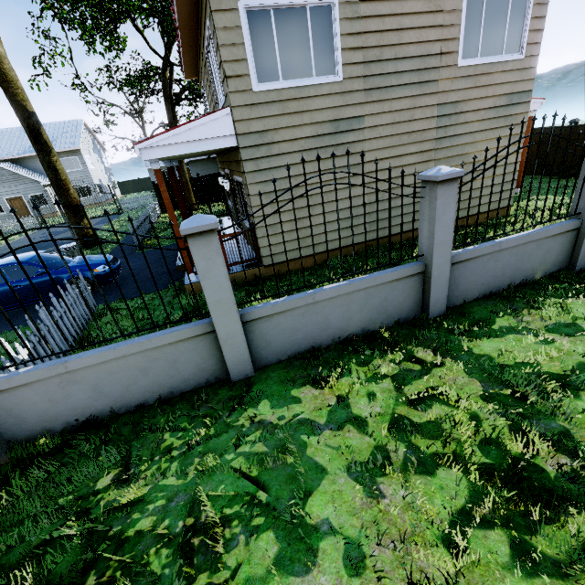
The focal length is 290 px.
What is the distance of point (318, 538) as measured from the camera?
245cm

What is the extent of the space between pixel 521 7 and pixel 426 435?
32.6 ft

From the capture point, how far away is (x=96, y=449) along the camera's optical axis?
3686 millimetres

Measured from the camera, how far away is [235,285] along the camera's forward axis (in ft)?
24.7

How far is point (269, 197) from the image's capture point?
689 centimetres

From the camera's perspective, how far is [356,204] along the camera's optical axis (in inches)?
299

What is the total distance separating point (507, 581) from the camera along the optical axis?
2.06 metres

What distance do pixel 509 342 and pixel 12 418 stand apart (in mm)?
6752

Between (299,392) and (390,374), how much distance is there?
4.17ft

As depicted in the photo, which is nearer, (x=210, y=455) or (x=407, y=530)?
(x=407, y=530)

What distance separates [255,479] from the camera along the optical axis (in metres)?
2.99

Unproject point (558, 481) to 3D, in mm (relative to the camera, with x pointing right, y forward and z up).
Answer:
(2336, 2564, -1655)

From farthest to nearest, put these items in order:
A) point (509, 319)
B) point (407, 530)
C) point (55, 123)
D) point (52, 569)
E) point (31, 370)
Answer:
point (55, 123) > point (509, 319) > point (31, 370) > point (52, 569) > point (407, 530)

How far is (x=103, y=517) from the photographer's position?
9.53ft

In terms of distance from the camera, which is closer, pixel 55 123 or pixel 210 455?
pixel 210 455

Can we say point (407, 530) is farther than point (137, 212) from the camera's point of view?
No

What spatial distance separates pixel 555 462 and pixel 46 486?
533 centimetres

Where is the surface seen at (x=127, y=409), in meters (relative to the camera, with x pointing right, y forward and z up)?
(-2.33, 4.14, -1.66)

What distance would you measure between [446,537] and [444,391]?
1.60 metres

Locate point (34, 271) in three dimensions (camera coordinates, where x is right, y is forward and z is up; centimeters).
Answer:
(-817, 925, 68)

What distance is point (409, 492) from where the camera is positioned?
8.73 ft

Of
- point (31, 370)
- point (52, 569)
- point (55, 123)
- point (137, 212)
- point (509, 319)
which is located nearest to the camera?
point (52, 569)

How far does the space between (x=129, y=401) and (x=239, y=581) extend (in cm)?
270
